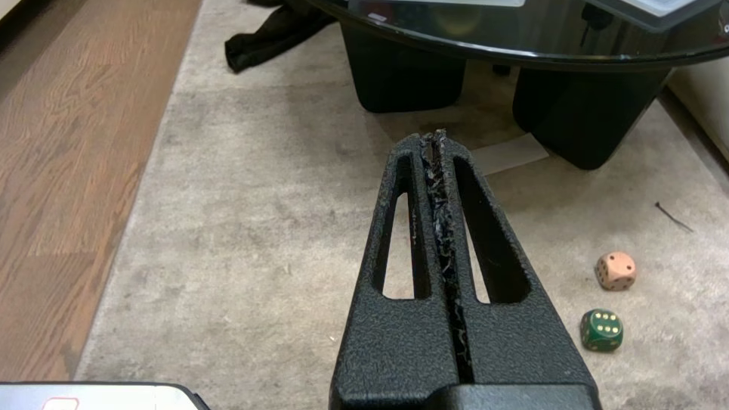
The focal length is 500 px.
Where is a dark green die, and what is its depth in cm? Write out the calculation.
Location: (602, 330)
Edges: (602, 309), (602, 352)
Apparent size = 352 - 309 = 43 px
Real size ≈ 6.4 cm
Distance from the camera = focal length · real size / apparent size = 500 · 6.4 / 43 = 74.4 cm
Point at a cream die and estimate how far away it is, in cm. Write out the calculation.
Location: (616, 271)
Edges: (611, 253), (621, 290)
Apparent size = √((621 - 611)² + (290 - 253)²) = 38 px
Real size ≈ 6.3 cm
Distance from the camera = focal length · real size / apparent size = 500 · 6.3 / 38 = 82.9 cm
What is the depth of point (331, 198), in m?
0.959
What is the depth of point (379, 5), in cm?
65.8
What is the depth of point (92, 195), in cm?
96.8
